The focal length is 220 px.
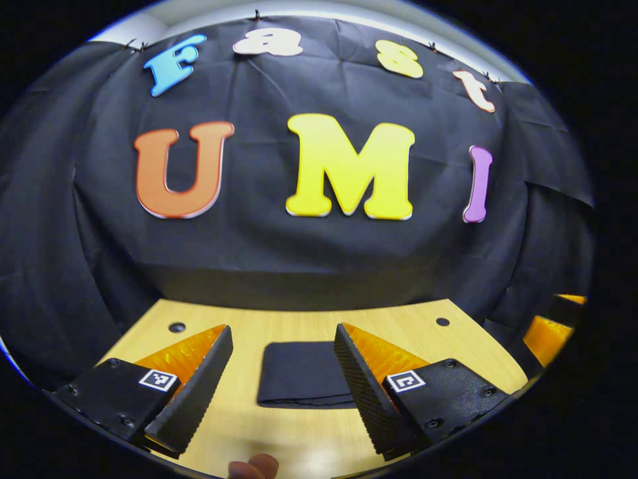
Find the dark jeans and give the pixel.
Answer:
(301, 382)

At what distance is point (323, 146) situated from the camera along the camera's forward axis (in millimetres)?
474

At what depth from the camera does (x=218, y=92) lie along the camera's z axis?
0.400m

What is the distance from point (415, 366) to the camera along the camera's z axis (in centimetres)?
7.9

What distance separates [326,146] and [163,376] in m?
0.539

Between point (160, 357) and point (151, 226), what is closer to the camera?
point (160, 357)

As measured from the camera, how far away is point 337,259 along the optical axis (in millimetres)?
561

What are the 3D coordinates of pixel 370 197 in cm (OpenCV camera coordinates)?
(13.3, -12.1, 52.1)

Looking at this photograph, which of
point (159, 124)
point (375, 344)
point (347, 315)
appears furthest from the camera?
point (347, 315)

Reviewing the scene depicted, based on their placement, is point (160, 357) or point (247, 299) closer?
point (160, 357)

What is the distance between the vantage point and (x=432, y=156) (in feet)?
1.665

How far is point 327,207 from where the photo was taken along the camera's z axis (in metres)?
0.516

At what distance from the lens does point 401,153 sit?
0.496m

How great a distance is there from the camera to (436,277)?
640 mm

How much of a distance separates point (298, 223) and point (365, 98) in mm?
435

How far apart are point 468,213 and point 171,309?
105.2 centimetres

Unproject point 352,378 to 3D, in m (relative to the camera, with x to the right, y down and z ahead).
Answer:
(0.021, 0.084, 0.090)

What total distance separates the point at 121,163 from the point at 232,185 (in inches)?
16.23
